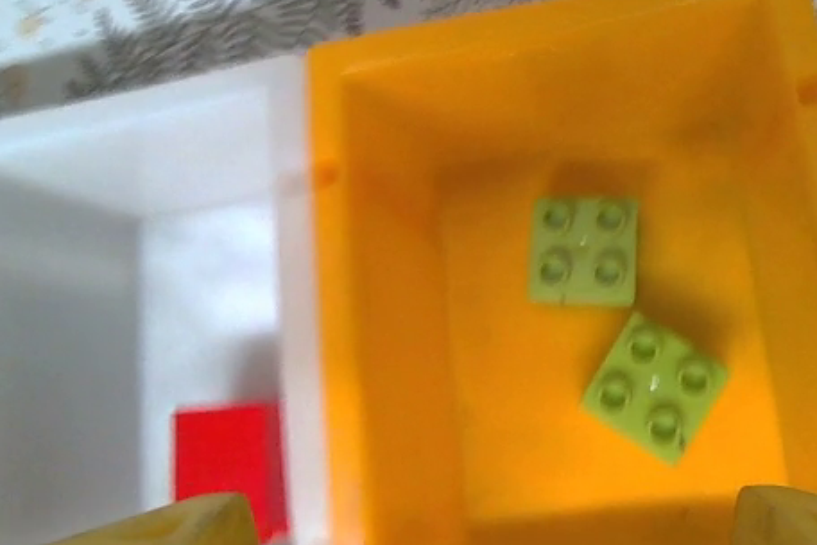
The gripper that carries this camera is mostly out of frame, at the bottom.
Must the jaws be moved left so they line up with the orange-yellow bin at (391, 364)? Yes.
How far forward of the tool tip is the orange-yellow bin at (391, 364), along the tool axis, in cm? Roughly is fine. 8cm.
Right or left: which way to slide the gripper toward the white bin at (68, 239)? Left.
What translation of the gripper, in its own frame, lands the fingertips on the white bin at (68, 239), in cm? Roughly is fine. Left 14cm, down 2cm, forward 15cm.
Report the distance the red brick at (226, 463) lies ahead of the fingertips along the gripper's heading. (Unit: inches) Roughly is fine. 4in.
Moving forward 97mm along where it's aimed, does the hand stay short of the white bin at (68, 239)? Yes.
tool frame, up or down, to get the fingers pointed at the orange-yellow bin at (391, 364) Down.
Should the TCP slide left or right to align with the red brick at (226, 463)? Left.
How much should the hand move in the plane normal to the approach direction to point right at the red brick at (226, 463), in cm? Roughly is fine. Left 8cm, down 7cm.
